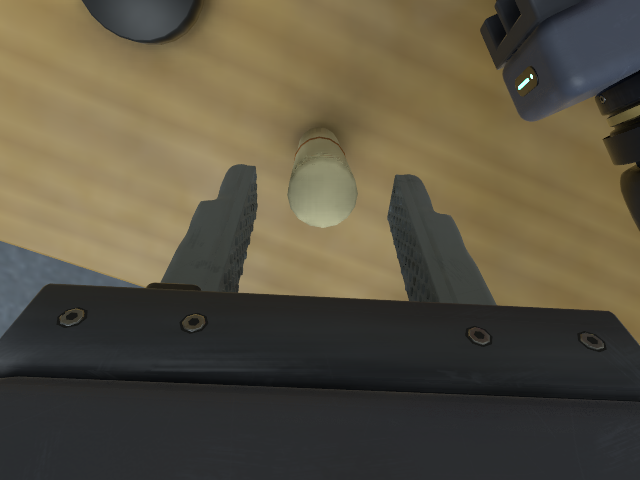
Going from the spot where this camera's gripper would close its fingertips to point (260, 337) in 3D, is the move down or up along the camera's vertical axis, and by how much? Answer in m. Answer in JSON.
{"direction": "down", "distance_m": 0.036}

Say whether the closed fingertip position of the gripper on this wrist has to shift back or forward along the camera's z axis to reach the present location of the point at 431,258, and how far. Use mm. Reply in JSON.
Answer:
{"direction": "back", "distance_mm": 49}

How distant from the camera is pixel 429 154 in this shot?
285 mm

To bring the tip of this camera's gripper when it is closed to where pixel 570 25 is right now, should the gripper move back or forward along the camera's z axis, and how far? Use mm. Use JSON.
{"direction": "back", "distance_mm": 30}

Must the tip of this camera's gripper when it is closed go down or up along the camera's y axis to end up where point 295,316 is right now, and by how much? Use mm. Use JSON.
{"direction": "down", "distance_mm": 33}

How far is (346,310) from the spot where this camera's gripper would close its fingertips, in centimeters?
9.3

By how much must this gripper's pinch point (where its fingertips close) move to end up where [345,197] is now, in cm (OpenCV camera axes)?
(0.8, 0.2, -0.2)

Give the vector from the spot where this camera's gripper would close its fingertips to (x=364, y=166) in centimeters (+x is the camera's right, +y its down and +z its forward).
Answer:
(3.0, -3.3, 12.4)

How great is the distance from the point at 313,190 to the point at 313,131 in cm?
10.8

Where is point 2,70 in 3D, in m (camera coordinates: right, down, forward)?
(-0.204, -0.109, 0.262)

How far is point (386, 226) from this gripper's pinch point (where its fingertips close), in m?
0.149

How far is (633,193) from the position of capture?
0.162 metres

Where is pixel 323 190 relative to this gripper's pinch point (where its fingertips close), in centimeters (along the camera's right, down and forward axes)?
(0.0, 0.0, -0.3)

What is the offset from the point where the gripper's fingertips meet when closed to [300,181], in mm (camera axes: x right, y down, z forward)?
(-9, -4, -4)

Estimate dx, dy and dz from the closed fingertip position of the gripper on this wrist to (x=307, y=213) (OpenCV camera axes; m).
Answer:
(-0.007, 0.009, 0.000)

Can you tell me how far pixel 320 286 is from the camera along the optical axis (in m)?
0.320

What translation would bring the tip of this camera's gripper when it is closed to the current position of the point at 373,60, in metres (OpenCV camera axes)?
(0.033, -0.097, 0.100)

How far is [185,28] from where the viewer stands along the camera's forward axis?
0.246 metres
